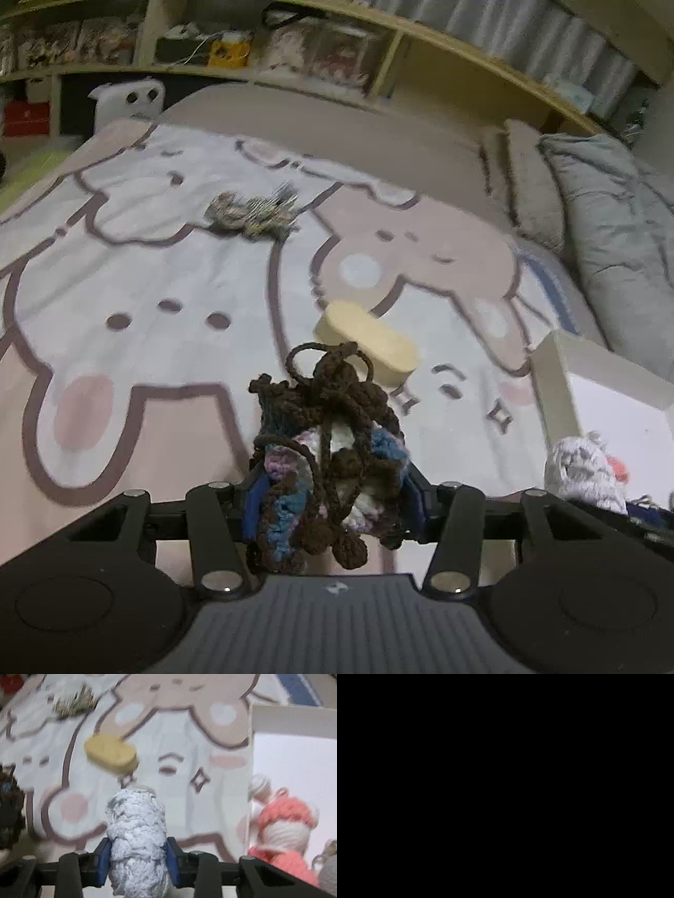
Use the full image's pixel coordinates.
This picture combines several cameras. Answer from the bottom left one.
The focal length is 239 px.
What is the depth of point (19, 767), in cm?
39.3
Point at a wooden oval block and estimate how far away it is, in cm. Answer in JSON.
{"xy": [111, 754], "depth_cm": 33.1}
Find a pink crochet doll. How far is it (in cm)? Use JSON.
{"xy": [285, 831], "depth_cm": 17.3}
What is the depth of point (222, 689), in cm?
41.1
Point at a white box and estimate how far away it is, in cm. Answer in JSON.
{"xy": [327, 760], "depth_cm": 24.5}
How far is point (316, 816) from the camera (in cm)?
19.7
